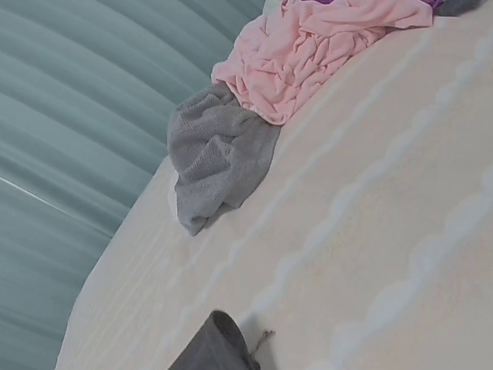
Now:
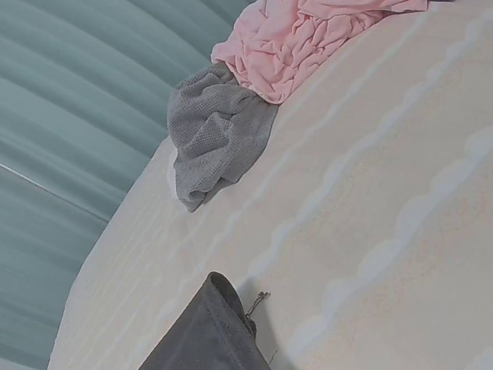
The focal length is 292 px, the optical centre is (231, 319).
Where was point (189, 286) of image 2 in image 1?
[191, 317]
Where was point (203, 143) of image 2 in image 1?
[204, 166]
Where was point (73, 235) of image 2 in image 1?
[76, 251]
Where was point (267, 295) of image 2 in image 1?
[272, 334]
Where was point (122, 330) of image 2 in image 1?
[124, 356]
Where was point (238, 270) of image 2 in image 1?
[241, 304]
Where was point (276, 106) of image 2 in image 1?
[278, 127]
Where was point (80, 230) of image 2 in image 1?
[82, 245]
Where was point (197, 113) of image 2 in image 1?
[197, 136]
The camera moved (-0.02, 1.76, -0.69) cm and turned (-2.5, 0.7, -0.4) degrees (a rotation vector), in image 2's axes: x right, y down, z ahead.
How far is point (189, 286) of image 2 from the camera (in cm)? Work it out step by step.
In image 1: (191, 317)
Lens distortion: small
Corrected for the turn = (191, 317) rotated by (2.5, -0.7, 0.4) degrees = (187, 304)
Disparity in y = 304 - 286 = 18 px
Pixels from centre = 304 - 319 = -15 px
Depth = (focal length * move down - pixels from centre * move ahead) / disparity = (292 * 1.76 - (-15) * (-0.69)) / 18 = (513.92 - 10.35) / 18 = 503.57 / 18 = 28.0 cm
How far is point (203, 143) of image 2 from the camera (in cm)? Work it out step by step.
In image 1: (204, 166)
Lens distortion: too large to triangulate
Depth: about 30.6 cm
